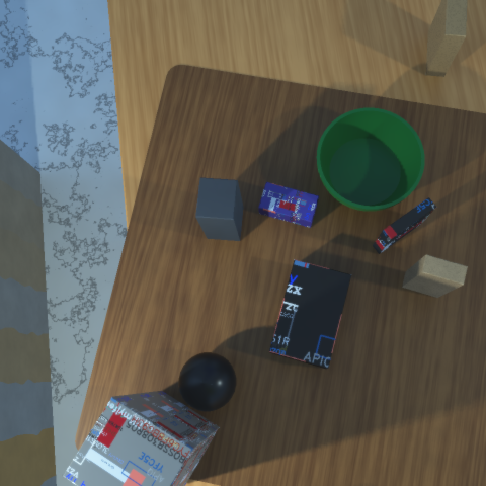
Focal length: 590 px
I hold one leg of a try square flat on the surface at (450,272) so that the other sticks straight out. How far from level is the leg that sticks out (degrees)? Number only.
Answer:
90
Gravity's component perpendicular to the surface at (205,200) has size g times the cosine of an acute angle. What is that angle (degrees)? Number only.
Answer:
0
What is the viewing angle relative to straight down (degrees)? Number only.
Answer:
13
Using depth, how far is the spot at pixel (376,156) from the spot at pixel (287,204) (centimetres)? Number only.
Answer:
11.6
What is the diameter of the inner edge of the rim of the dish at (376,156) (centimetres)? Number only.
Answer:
10.4
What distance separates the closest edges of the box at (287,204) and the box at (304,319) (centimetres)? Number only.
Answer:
4.5
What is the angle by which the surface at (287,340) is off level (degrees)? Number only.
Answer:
0
